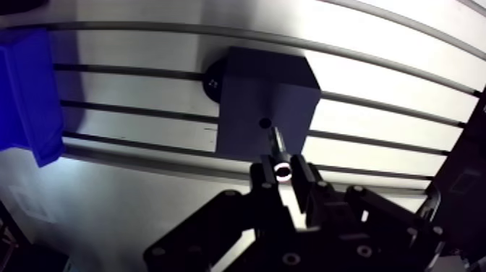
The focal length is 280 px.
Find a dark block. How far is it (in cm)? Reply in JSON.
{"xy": [270, 90], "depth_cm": 20.2}
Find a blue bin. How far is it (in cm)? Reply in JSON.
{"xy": [31, 113], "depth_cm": 23.9}
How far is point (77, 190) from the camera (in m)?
0.385
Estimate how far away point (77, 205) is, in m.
0.408
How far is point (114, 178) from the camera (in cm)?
35.7
